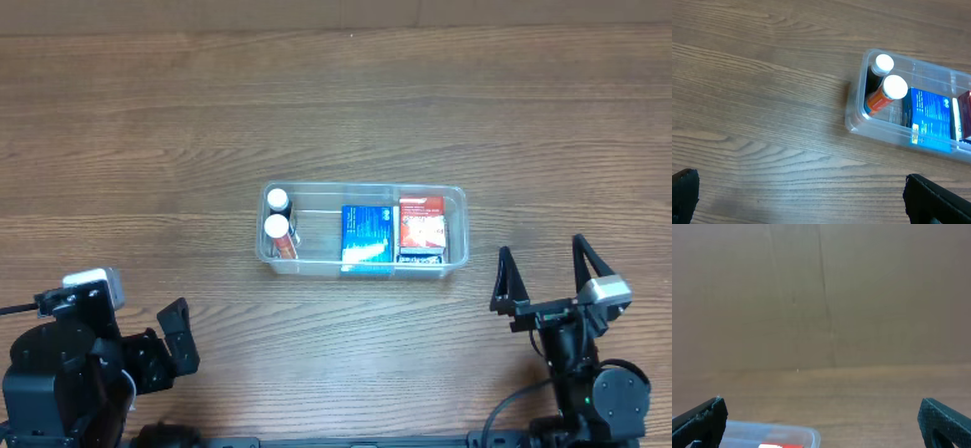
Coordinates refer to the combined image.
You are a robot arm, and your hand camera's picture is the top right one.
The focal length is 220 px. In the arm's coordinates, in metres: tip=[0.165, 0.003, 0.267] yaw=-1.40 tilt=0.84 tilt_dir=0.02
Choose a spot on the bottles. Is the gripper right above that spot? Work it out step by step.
Bottles: at (889, 90)
Where the gripper would land: (771, 187)
Error right in the image: about 0.144 m
Error up in the image: about 0.121 m
Image right, in the arm's axes = (cos(yaw), sin(yaw)) = (cos(-1.40), sin(-1.40)) = (0.170, -0.985)
Image up, in the arm's axes = (-sin(yaw), cos(yaw)) = (0.985, 0.170)
Move = error right * image right + error up * image up = 0.144 * (0.170, -0.985) + 0.121 * (0.985, 0.170) = (0.144, -0.121) m
Goal = tip + move = (0.165, 0.003) + (0.144, -0.121) = (0.309, -0.118) m
Distance to move = sqrt(0.144^2 + (-0.121)^2) = 0.188 m
Lined up (within 0.02 m)? 0.188 >= 0.02, so no
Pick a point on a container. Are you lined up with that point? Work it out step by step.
Container: at (856, 118)
Where the gripper would land: (771, 187)
Error right in the image: about 0.124 m
Error up in the image: about 0.103 m
Image right, in the arm's axes = (cos(yaw), sin(yaw)) = (cos(-1.40), sin(-1.40)) = (0.170, -0.985)
Image up, in the arm's axes = (-sin(yaw), cos(yaw)) = (0.985, 0.170)
Move = error right * image right + error up * image up = 0.124 * (0.170, -0.985) + 0.103 * (0.985, 0.170) = (0.123, -0.105) m
Goal = tip + move = (0.165, 0.003) + (0.123, -0.105) = (0.288, -0.102) m
Distance to move = sqrt(0.123^2 + (-0.105)^2) = 0.162 m
Lined up (within 0.02 m)? 0.162 >= 0.02, so no
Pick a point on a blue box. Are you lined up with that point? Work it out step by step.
Blue box: at (930, 114)
Where the gripper would land: (771, 187)
Error right in the image: about 0.289 m
Error up in the image: about 0.130 m
Image right, in the arm's axes = (cos(yaw), sin(yaw)) = (cos(-1.40), sin(-1.40)) = (0.170, -0.985)
Image up, in the arm's axes = (-sin(yaw), cos(yaw)) = (0.985, 0.170)
Move = error right * image right + error up * image up = 0.289 * (0.170, -0.985) + 0.130 * (0.985, 0.170) = (0.177, -0.263) m
Goal = tip + move = (0.165, 0.003) + (0.177, -0.263) = (0.342, -0.260) m
Distance to move = sqrt(0.177^2 + (-0.263)^2) = 0.317 m
Lined up (within 0.02 m)? 0.317 >= 0.02, so no
